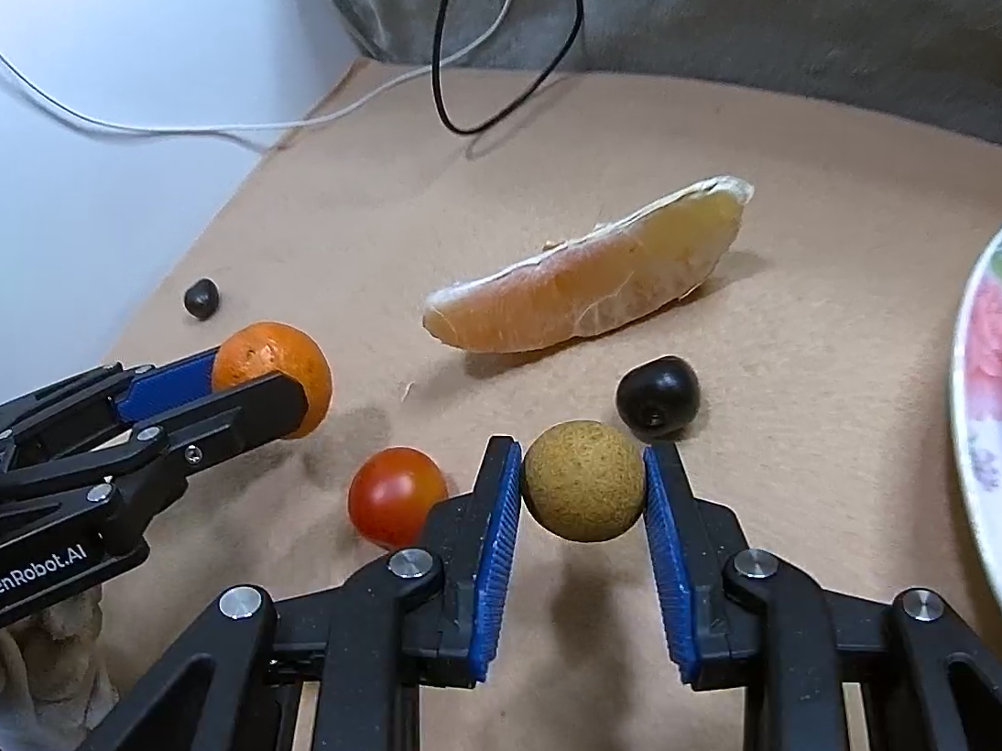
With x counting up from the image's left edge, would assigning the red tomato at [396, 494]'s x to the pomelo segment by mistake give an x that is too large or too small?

Too small.

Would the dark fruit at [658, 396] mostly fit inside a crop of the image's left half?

No.

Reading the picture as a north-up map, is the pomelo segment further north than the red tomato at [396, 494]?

Yes.

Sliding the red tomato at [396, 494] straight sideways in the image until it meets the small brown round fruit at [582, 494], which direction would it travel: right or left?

Right.

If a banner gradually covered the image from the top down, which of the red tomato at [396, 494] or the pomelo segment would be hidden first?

The pomelo segment.

